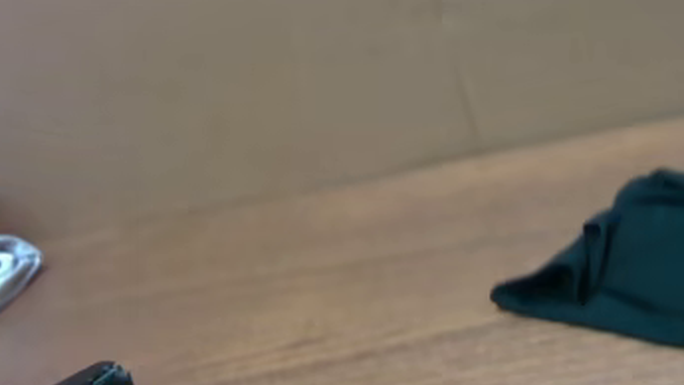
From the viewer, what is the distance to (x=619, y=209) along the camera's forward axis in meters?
0.420

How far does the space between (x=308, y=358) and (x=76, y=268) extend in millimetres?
394

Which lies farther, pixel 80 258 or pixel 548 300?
pixel 80 258

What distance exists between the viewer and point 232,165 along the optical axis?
72.7cm

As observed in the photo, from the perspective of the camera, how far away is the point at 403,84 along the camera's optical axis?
62.9cm

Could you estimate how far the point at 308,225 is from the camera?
63.5cm

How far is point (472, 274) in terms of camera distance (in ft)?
1.512

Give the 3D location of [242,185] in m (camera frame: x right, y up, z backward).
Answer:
(-0.107, 0.009, -0.738)

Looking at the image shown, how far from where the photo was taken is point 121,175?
77.7cm

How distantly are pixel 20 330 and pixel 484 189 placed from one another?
1.466 ft

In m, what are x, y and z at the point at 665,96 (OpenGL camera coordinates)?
(0.303, 0.090, -0.564)

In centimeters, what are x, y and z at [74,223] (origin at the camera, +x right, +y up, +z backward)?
(-31.9, -3.6, -83.5)

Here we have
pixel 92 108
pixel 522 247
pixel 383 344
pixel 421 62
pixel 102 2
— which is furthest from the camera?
pixel 92 108

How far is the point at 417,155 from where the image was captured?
0.664 metres

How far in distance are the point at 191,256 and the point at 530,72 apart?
375 millimetres

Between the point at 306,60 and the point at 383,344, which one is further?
the point at 306,60

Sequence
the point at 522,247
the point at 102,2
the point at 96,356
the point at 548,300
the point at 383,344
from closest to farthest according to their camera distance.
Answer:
1. the point at 548,300
2. the point at 383,344
3. the point at 522,247
4. the point at 96,356
5. the point at 102,2

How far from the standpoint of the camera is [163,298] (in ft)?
1.979

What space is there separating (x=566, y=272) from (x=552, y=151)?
225mm

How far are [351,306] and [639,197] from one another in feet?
0.722

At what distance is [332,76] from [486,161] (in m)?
0.175

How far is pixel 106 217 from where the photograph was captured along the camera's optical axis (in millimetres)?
816

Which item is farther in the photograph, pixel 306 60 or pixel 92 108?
pixel 92 108
